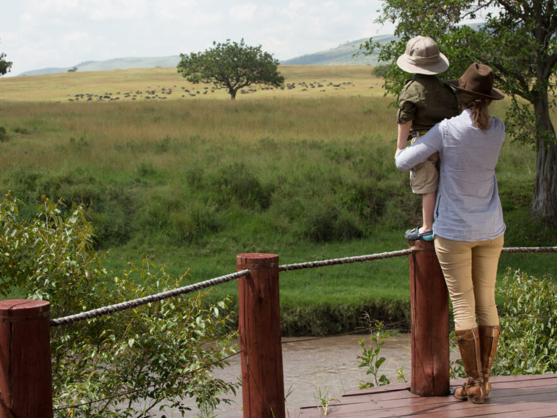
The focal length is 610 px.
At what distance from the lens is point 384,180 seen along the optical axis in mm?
17633

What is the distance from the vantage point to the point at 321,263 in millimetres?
3600

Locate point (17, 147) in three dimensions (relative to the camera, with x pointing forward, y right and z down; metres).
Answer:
(20.00, -8.60, -2.03)

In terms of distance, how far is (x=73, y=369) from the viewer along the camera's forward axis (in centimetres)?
487

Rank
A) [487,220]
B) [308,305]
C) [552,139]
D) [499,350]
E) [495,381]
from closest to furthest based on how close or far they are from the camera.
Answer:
[487,220], [495,381], [499,350], [308,305], [552,139]

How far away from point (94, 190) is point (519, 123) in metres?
11.0

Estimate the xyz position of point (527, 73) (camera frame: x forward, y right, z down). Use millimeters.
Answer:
(15488, 6259, -3416)

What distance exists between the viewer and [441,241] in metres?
3.67

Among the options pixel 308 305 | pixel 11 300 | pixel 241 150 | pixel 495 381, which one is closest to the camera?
pixel 11 300

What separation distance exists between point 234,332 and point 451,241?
2095mm

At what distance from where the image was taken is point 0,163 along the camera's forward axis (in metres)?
17.8

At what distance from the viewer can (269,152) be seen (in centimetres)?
2013

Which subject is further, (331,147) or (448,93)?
(331,147)

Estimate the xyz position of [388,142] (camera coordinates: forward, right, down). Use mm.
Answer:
(21274, 3800, -2295)

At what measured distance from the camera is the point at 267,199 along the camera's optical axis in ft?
55.8

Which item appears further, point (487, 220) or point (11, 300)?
point (487, 220)

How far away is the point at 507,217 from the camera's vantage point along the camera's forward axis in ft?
52.7

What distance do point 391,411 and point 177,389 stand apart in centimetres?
162

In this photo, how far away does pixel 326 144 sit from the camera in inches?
837

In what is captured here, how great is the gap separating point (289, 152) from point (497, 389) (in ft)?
53.2

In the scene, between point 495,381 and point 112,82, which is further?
point 112,82

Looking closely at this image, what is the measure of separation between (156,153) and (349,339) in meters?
11.0

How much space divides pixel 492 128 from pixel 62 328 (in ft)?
12.0
